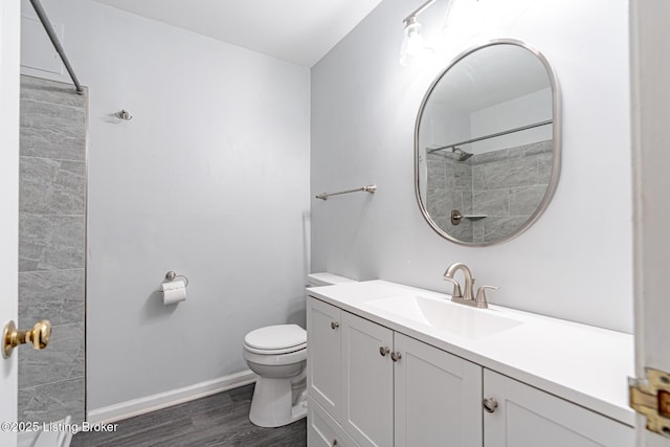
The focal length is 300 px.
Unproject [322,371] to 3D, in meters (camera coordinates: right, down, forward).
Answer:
(-0.06, 0.68, 1.38)

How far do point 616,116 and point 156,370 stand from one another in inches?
103

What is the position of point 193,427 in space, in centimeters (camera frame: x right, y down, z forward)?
(-83, 119, 176)

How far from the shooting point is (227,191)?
2.22 meters

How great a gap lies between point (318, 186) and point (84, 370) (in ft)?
6.16

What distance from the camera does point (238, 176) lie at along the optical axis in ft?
7.40

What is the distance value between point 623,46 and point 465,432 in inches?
47.1

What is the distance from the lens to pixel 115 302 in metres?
1.85

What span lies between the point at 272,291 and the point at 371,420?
1442 mm

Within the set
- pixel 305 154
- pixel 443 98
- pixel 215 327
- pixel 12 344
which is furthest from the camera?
pixel 305 154

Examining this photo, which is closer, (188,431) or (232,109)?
(188,431)

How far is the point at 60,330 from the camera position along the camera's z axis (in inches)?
65.6

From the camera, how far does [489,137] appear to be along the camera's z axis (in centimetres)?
129

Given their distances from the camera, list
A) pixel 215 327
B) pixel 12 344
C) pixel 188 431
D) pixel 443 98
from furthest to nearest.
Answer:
pixel 215 327 → pixel 188 431 → pixel 443 98 → pixel 12 344

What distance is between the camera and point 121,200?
1876 millimetres

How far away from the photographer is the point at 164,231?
6.57 ft

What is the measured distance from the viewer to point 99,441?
165 centimetres

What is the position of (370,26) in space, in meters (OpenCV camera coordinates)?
(0.22, -1.24, 1.91)

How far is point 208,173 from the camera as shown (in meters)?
2.15

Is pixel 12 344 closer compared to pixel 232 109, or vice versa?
pixel 12 344

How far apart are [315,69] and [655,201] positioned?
2.57m

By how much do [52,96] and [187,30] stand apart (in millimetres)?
926

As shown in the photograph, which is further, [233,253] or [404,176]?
[233,253]
